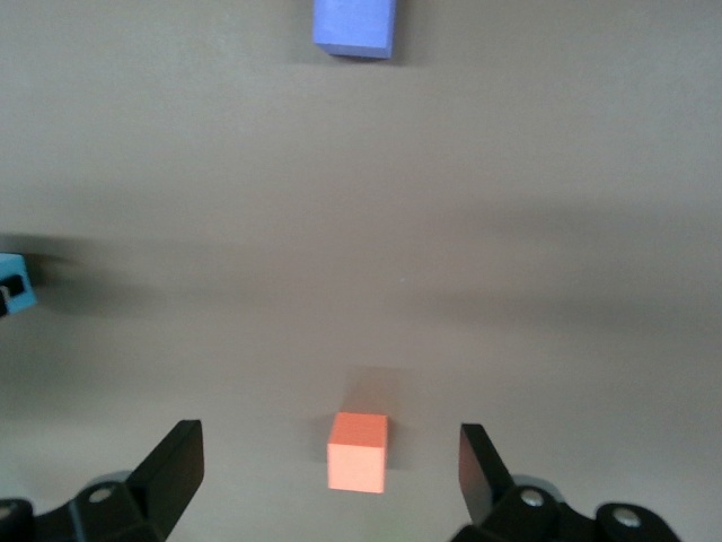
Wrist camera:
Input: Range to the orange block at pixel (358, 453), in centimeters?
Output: I'd estimate 47.9 centimeters.
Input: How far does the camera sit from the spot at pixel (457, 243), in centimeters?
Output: Depth: 44.6 centimeters.
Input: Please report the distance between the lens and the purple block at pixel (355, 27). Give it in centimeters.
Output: The camera is 33.9 centimeters from the purple block at pixel (355, 27).
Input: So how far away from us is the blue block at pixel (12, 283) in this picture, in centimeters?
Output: 47.6 centimeters, roughly.
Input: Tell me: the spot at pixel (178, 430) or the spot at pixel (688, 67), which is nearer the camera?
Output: It looks like the spot at pixel (178, 430) is nearer.
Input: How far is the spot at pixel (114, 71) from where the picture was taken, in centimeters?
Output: 42.7 centimeters from the camera.
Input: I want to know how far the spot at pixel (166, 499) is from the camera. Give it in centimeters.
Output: Depth: 12.2 centimeters.
